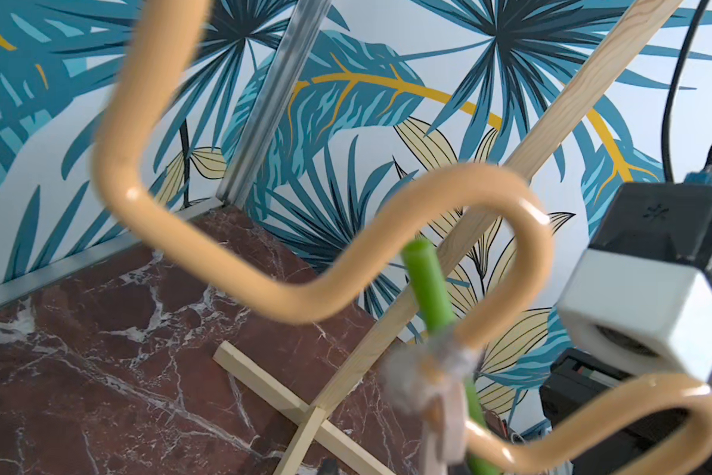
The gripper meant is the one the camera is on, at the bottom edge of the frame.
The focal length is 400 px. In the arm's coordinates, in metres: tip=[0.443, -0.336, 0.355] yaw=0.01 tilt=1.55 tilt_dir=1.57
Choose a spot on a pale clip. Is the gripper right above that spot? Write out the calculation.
Pale clip: at (440, 444)
Spot straight below the gripper: (389, 469)
Gap right in the picture ≈ 0.002 m
Gap up in the picture ≈ -0.004 m
Picture right, in the arm's axes = (cos(yaw), sin(yaw)) = (cos(0.01), sin(0.01)) = (1.000, 0.010)
Picture up, in the arm's axes = (-sin(yaw), cos(yaw)) = (-0.010, 1.000)
Move = gap right × picture right + gap up × picture up = 0.002 × (1.000, 0.010) + (-0.004) × (-0.010, 1.000) = (0.002, -0.004) m
New position = tip + move = (0.443, -0.336) + (0.002, -0.004) = (0.445, -0.340) m
Distance to move = √(0.002² + (-0.004)²) = 0.004 m
Lined up (within 0.02 m)? 0.004 < 0.02, so yes
